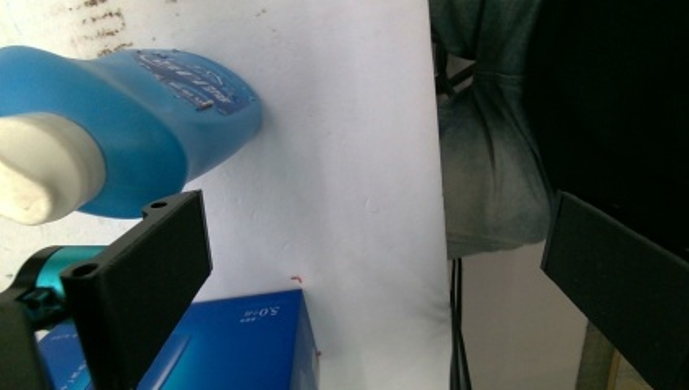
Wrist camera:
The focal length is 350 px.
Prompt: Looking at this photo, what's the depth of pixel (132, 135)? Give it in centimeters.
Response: 12.4 centimeters.

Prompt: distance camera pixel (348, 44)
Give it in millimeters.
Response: About 270 millimeters.

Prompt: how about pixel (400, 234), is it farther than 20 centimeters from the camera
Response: yes

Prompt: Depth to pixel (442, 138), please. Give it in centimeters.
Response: Its depth is about 42.2 centimeters.

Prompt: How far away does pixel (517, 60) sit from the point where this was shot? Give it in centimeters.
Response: It's roughly 38.3 centimeters from the lens.

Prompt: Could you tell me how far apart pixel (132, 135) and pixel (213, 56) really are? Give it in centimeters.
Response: It comes to 17.1 centimeters.

